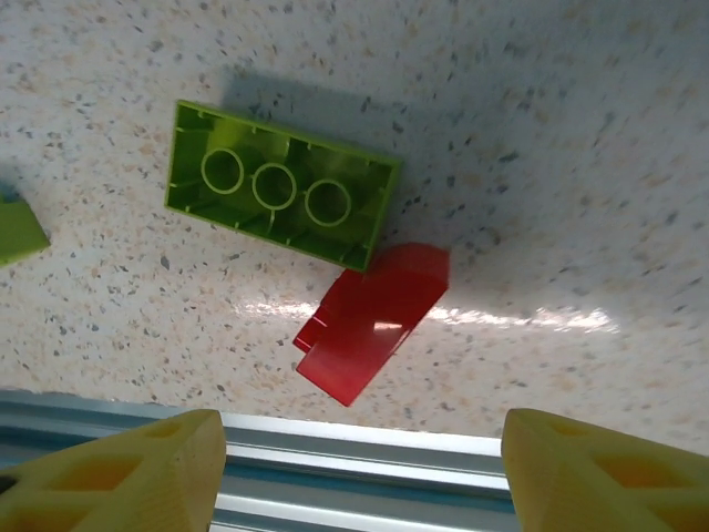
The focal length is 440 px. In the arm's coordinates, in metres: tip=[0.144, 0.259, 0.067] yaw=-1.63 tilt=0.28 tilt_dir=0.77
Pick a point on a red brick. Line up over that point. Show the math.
Red brick: at (373, 321)
Spot straight below the gripper: (383, 370)
Error right in the image ≈ -0.002 m
Error up in the image ≈ 0.015 m
Image right, in the arm's axes = (cos(yaw), sin(yaw)) = (cos(-1.63), sin(-1.63)) = (-0.059, -0.998)
Image up, in the arm's axes = (-sin(yaw), cos(yaw)) = (0.998, -0.059)
Move = error right × image right + error up × image up = -0.002 × (-0.059, -0.998) + 0.015 × (0.998, -0.059) = (0.015, 0.001) m
Goal = tip + move = (0.144, 0.259) + (0.015, 0.001) = (0.159, 0.260) m
Distance to move = √(0.015² + 0.001²) = 0.015 m
Lined up already (within 0.02 m)? 0.015 < 0.02, so yes
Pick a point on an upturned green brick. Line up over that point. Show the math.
Upturned green brick: at (283, 200)
Spot straight below the gripper: (383, 370)
Error right in the image ≈ -0.031 m
Error up in the image ≈ 0.045 m
Image right, in the arm's axes = (cos(yaw), sin(yaw)) = (cos(-1.63), sin(-1.63)) = (-0.059, -0.998)
Image up, in the arm's axes = (-sin(yaw), cos(yaw)) = (0.998, -0.059)
Move = error right × image right + error up × image up = -0.031 × (-0.059, -0.998) + 0.045 × (0.998, -0.059) = (0.047, 0.028) m
Goal = tip + move = (0.144, 0.259) + (0.047, 0.028) = (0.191, 0.287) m
Distance to move = √(0.047² + 0.028²) = 0.055 m
Lined up already (within 0.02 m)? 0.055 ≥ 0.02, so no
